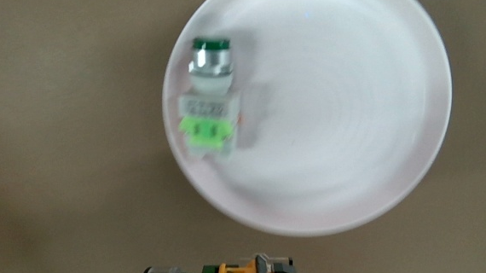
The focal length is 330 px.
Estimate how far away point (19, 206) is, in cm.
33.2
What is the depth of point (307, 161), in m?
0.250
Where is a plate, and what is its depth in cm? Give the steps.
Position in the image: (341, 80)
Edge pixels: (163, 103), (450, 103)
Apparent size = 450 - 163 = 287 px
Physical size: about 18.5 cm
Depth = focal length * physical size / apparent size = 330 * 18.5 / 287 = 21.3 cm
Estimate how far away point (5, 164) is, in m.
0.309
